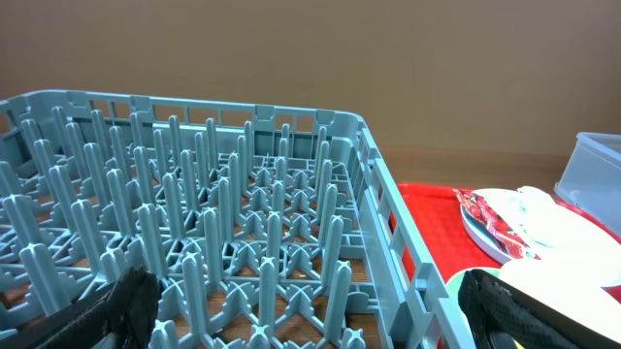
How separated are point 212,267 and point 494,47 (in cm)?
59.3

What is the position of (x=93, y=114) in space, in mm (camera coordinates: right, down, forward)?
(-299, -83, 429)

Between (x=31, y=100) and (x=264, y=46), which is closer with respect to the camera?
(x=31, y=100)

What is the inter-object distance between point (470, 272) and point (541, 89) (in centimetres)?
68.1

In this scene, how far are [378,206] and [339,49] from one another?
0.341 m

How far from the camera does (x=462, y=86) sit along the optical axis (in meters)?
0.594

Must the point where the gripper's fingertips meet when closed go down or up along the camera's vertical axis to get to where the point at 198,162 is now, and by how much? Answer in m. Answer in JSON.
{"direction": "up", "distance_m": 0.051}

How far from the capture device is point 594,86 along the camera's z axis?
23.97 inches

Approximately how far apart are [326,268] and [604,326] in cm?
19.2

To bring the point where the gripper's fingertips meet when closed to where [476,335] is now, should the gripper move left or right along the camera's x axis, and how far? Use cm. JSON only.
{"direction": "right", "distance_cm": 4.7}

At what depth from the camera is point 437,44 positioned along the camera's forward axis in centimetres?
55.4

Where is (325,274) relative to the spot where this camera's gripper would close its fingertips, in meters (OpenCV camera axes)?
(0.014, 0.057, 0.192)

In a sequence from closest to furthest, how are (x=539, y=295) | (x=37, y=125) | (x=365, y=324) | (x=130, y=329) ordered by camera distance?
(x=130, y=329) → (x=539, y=295) → (x=365, y=324) → (x=37, y=125)

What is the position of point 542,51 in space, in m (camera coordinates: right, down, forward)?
(0.425, -0.227, 0.570)

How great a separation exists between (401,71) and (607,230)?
0.385 meters

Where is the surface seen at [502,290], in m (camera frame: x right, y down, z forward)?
(0.047, 0.028, 0.077)

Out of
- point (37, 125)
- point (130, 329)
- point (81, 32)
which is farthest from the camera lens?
point (81, 32)

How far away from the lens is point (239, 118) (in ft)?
1.583

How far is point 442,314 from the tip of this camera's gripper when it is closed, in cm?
12.5

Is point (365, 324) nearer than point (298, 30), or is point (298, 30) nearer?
point (365, 324)

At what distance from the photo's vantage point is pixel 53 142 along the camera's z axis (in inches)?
17.37

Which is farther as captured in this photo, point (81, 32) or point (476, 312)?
point (81, 32)

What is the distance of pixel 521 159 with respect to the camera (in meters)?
0.641

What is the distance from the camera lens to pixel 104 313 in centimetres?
7.2

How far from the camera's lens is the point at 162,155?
408mm

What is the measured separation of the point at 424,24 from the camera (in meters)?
0.536

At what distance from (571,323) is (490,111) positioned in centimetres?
65.7
